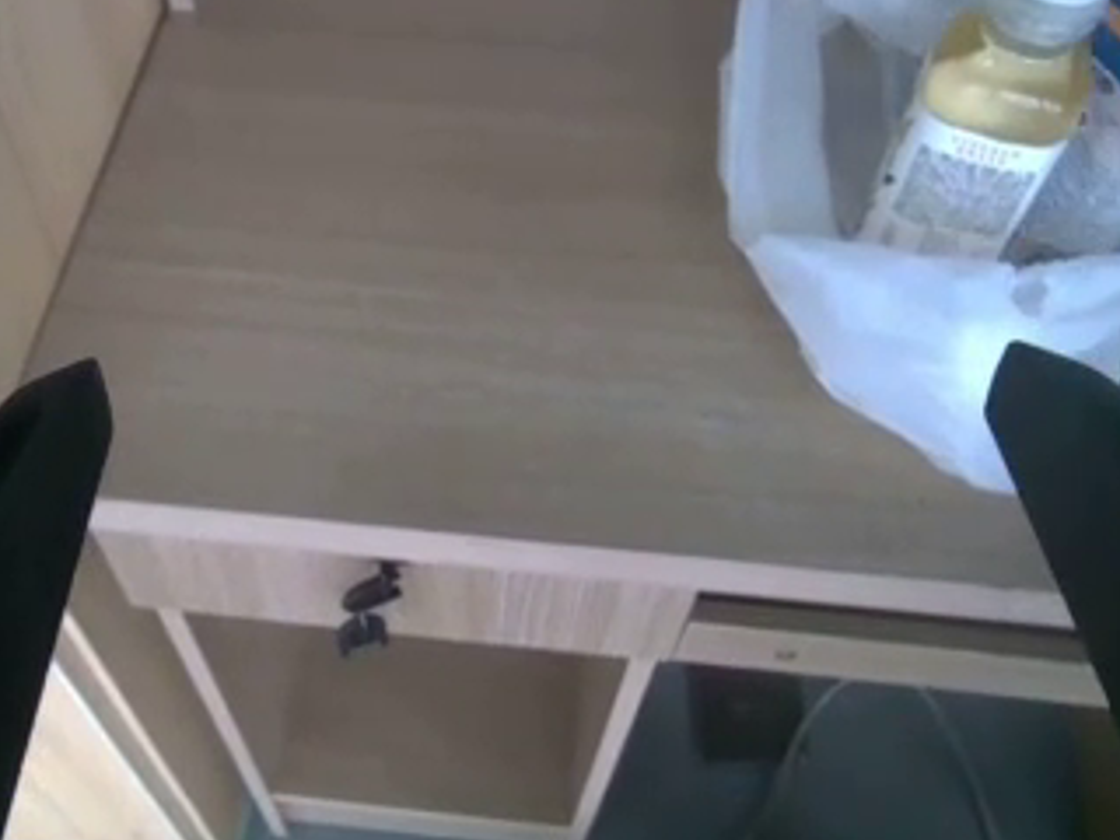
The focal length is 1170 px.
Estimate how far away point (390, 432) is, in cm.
52.0
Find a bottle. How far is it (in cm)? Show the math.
Position in the image: (1002, 99)
Edges: (921, 72), (1070, 135)
Size in pixels = √((1070 − 921)² + (135 − 72)²) = 162 px
Actual size ≈ 6.1 cm
Depth = focal length × actual size / size in pixels = 1170 × 6.1 / 162 = 44.1 cm
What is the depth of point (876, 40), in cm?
64.8
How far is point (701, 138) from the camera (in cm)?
63.3
